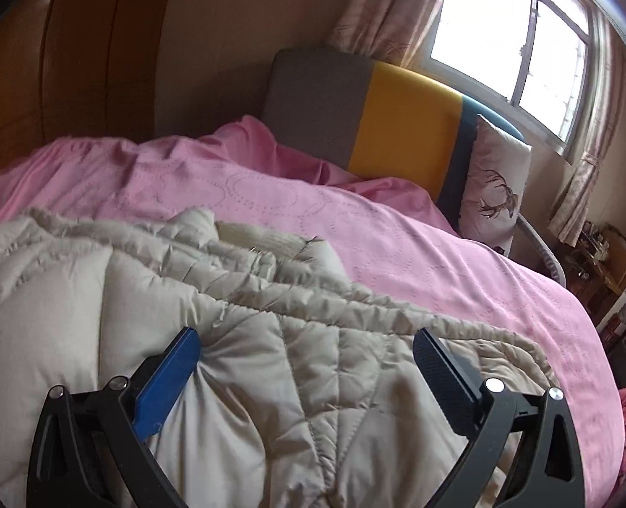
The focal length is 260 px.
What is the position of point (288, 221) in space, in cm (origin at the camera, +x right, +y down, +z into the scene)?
(-3.2, -4.4, 34.7)

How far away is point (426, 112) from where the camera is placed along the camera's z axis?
829 mm

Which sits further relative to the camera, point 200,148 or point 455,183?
point 455,183

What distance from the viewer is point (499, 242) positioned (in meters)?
0.871

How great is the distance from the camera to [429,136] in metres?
0.862

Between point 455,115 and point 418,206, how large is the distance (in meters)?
0.442

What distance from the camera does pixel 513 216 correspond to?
2.757 feet

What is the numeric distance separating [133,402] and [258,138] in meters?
0.920

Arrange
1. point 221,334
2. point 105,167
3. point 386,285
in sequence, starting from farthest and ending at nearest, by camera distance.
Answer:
1. point 105,167
2. point 386,285
3. point 221,334

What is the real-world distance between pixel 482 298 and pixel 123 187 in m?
0.562

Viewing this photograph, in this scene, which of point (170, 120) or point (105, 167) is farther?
point (170, 120)

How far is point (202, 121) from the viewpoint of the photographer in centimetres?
123.9

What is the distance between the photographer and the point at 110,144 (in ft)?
1.480

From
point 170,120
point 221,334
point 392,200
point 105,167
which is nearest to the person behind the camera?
point 221,334

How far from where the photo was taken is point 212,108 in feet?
3.904

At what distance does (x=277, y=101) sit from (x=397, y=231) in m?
0.800

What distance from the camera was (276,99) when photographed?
885 millimetres

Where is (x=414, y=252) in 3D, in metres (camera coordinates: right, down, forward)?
(0.145, -0.003, 0.355)

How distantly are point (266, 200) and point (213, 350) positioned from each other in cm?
28.8

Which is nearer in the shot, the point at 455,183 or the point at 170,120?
the point at 455,183

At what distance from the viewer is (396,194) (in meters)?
0.860

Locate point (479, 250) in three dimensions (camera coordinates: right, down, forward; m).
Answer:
(0.309, -0.009, 0.413)

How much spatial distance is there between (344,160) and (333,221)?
0.650 m
